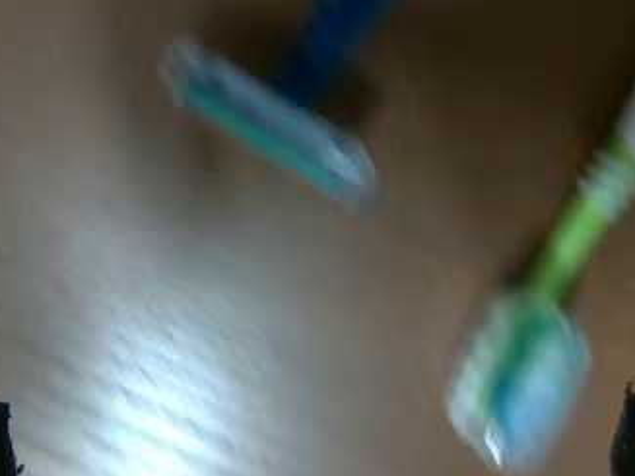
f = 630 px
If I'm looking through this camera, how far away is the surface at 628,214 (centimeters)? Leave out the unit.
15.0

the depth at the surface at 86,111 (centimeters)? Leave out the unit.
13.8

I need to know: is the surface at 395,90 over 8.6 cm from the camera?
Yes

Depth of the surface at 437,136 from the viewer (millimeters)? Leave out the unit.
143

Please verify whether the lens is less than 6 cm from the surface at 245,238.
No

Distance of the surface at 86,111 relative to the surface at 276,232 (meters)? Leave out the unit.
0.051

